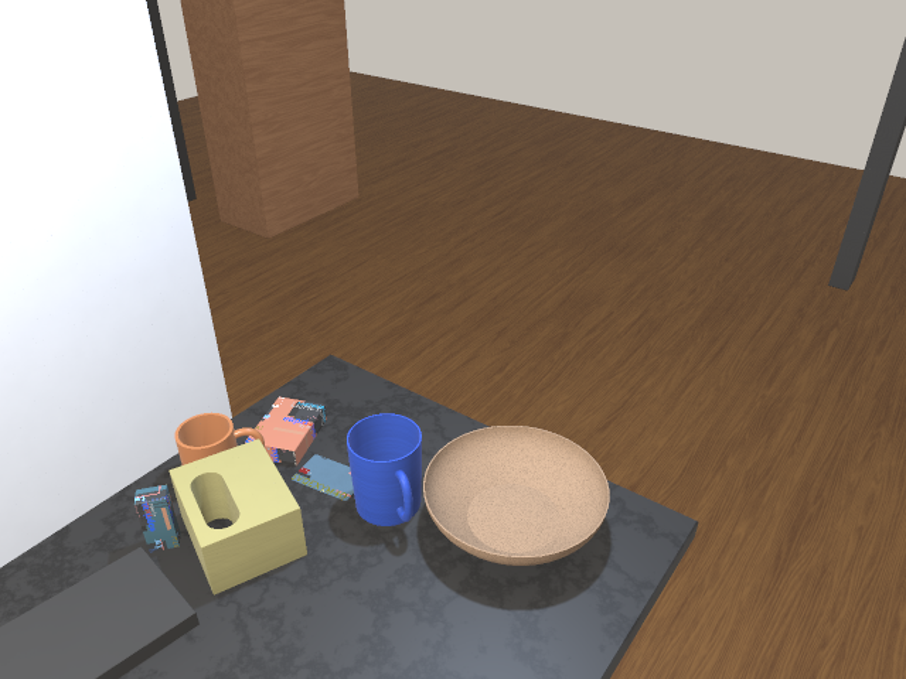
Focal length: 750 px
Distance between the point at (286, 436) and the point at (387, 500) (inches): 7.8 in
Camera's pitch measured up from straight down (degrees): 57 degrees
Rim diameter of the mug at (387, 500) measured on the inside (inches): 3.3 in
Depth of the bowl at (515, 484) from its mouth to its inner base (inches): 2.1 in
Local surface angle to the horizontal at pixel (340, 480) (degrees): 0 degrees
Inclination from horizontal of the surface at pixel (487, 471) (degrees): 32 degrees
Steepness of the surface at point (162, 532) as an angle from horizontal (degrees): 90 degrees
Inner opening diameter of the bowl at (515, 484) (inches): 8.4 in
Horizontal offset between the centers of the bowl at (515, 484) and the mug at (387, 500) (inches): 6.2 in
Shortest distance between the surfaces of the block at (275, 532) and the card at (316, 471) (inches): 1.1 in
